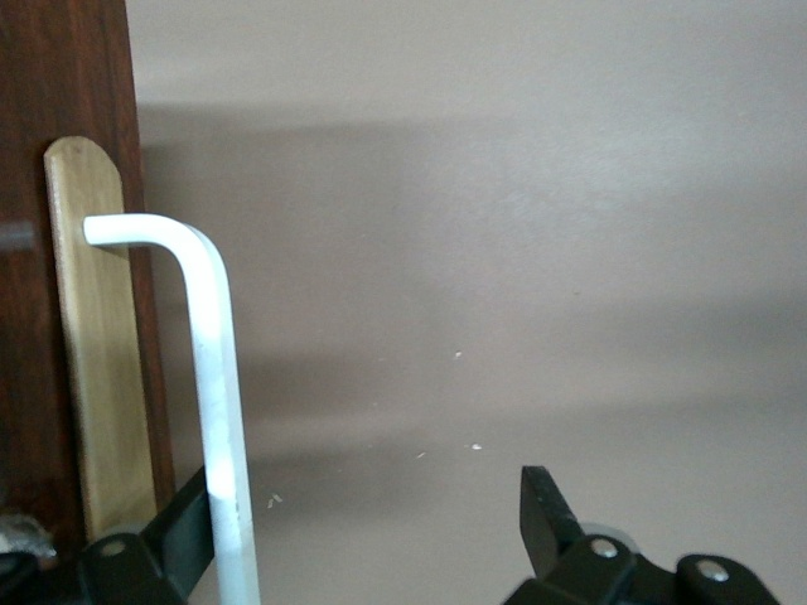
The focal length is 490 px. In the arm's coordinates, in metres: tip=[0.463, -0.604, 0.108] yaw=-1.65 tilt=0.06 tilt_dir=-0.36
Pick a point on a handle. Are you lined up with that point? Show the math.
Handle: pixel (217, 380)
Where the gripper would land: (386, 410)
Gap right in the image ~ -0.037 m
Gap up in the image ~ 0.046 m
Image right, in the arm's axes = (cos(yaw), sin(yaw)) = (cos(-1.65), sin(-1.65)) = (-0.079, -0.997)
Image up, in the arm's axes = (-sin(yaw), cos(yaw)) = (0.997, -0.079)
Move = gap right * image right + gap up * image up = -0.037 * (-0.079, -0.997) + 0.046 * (0.997, -0.079) = (0.049, 0.033) m
Goal = tip + move = (0.463, -0.604) + (0.049, 0.033) = (0.512, -0.571) m
Distance to move = sqrt(0.049**2 + 0.033**2) = 0.059 m
Lined up (within 0.02 m)? 0.059 >= 0.02, so no
